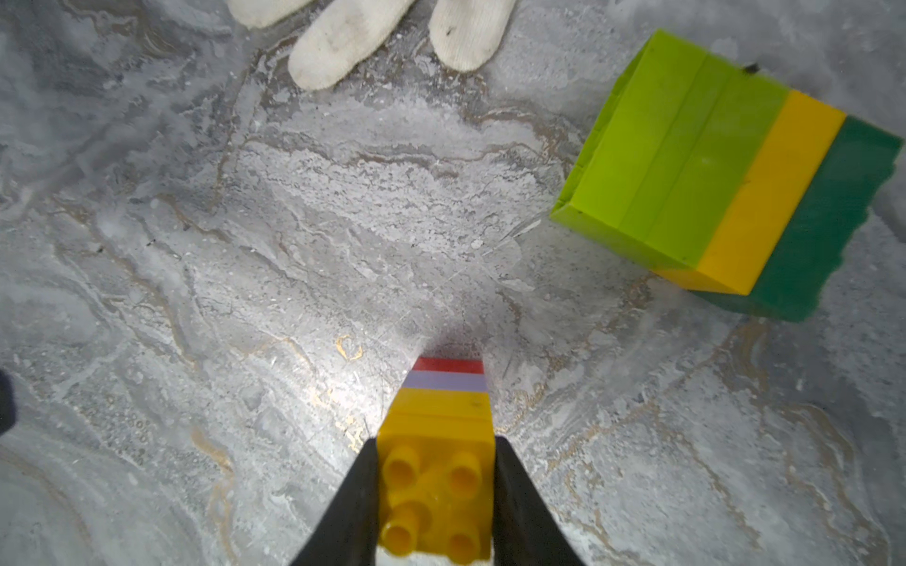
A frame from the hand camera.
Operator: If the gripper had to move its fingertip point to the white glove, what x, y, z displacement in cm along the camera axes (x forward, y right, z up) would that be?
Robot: [4.7, -3.9, 15.6]
